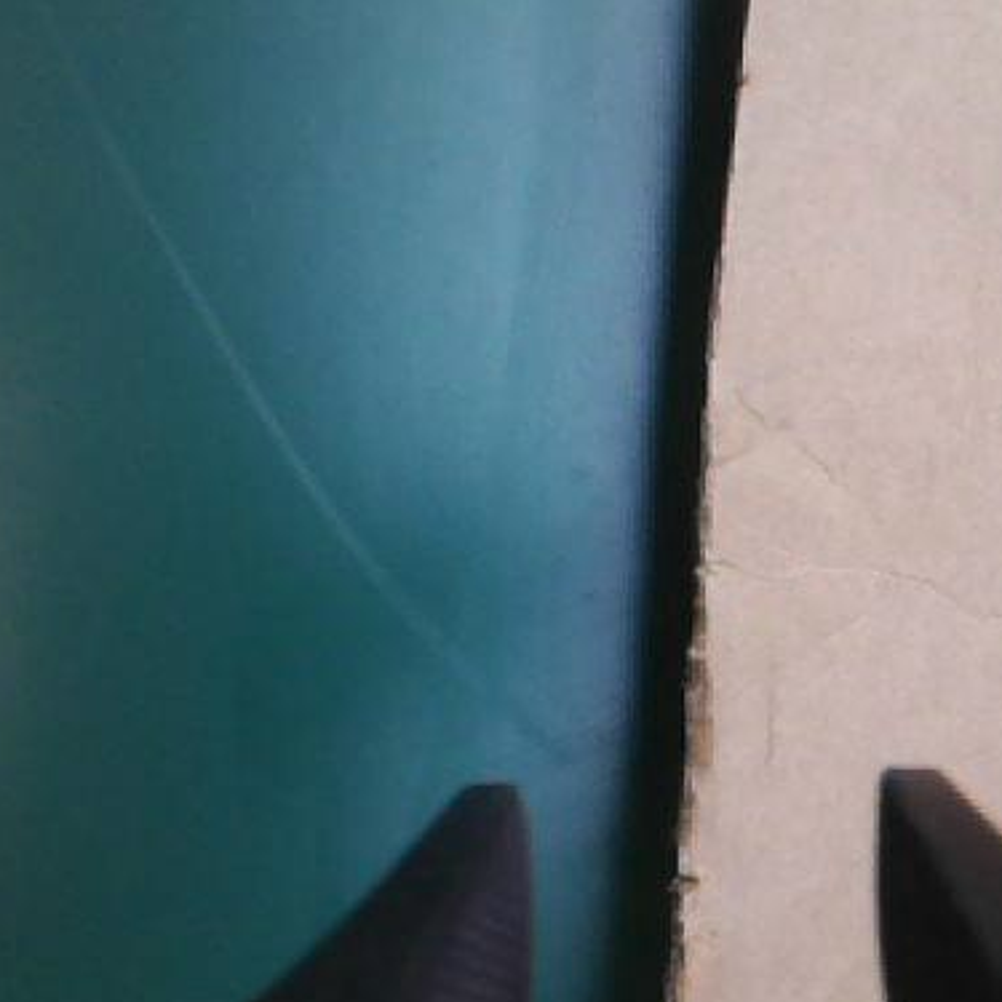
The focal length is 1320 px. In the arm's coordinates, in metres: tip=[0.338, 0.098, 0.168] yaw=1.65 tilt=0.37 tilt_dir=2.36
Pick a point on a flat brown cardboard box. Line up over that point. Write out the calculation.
Flat brown cardboard box: pixel (995, 487)
Going straight down, the gripper lands at: (536, 667)
Offset right in the picture ≈ 0.079 m
Offset up in the picture ≈ 0.023 m
Picture right, in the arm's axes = (cos(yaw), sin(yaw)) = (cos(1.65), sin(1.65)) = (-0.079, 0.997)
Picture up, in the arm's axes = (-sin(yaw), cos(yaw)) = (-0.997, -0.079)
Move = offset right · picture right + offset up · picture up = 0.079 · (-0.079, 0.997) + 0.023 · (-0.997, -0.079) = (-0.029, 0.077) m
New position = tip + move = (0.338, 0.098) + (-0.029, 0.077) = (0.309, 0.175) m
Distance to move = √((-0.029)² + 0.077²) = 0.082 m
Lined up before the move (within 0.02 m)? 0.082 ≥ 0.02, so no
